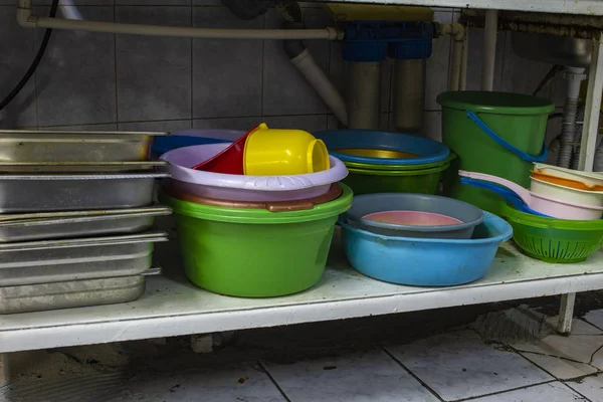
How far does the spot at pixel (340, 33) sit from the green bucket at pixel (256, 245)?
distance from the green bucket at pixel (256, 245) to the spot at pixel (340, 33) is roughly 90 centimeters

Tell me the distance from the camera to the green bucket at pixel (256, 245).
The green bucket at pixel (256, 245) is at a depth of 232 centimeters.

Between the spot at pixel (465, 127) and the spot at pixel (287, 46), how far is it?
As the crow flies, the spot at pixel (287, 46) to the spot at pixel (465, 127) is 55 centimeters.

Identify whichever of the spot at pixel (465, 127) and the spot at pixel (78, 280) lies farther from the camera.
Between the spot at pixel (465, 127) and the spot at pixel (78, 280), the one lying at greater depth is the spot at pixel (465, 127).

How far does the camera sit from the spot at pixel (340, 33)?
The distance between the lens and the spot at pixel (340, 33) is 302 centimeters.

